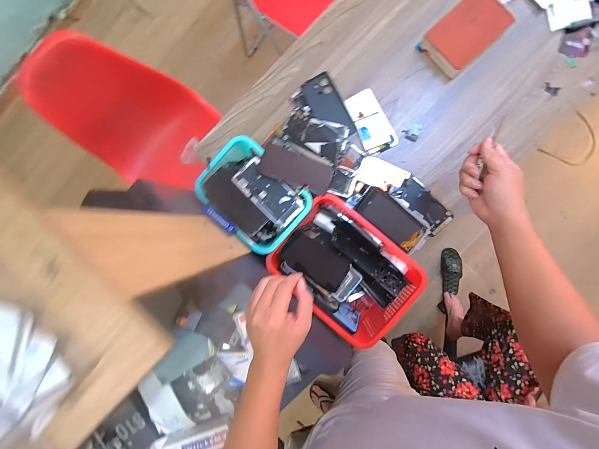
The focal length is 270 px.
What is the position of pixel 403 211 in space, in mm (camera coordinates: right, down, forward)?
(231, -29, 591)

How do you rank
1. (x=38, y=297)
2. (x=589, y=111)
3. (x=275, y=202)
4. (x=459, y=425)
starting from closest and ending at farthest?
(x=38, y=297) → (x=459, y=425) → (x=275, y=202) → (x=589, y=111)

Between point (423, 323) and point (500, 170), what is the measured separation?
114.8 centimetres

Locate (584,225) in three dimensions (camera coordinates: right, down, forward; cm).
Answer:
(136.4, 0.5, 126.9)

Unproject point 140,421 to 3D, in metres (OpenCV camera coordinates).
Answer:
(-0.367, 0.458, 0.621)

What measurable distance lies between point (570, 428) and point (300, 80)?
72.3 cm

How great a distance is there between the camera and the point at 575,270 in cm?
127.4

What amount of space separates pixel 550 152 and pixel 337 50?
1.28 metres

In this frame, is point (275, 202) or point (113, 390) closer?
point (113, 390)

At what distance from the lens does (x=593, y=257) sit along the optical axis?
125.4cm

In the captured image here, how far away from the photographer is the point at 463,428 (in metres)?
0.26

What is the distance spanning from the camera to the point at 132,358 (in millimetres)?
197

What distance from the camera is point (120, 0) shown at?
139.8 cm

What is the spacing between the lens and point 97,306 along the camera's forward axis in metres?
0.20

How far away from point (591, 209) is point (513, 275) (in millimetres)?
1349

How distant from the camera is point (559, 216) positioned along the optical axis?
1.29m

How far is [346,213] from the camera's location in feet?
1.90

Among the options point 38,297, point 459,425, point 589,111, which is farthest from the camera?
point 589,111

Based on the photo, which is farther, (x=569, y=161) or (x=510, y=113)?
(x=569, y=161)

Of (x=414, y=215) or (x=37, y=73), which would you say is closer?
(x=414, y=215)

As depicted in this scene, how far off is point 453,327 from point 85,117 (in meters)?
1.57

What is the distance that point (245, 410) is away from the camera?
365 mm

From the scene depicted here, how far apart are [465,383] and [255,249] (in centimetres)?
76.7
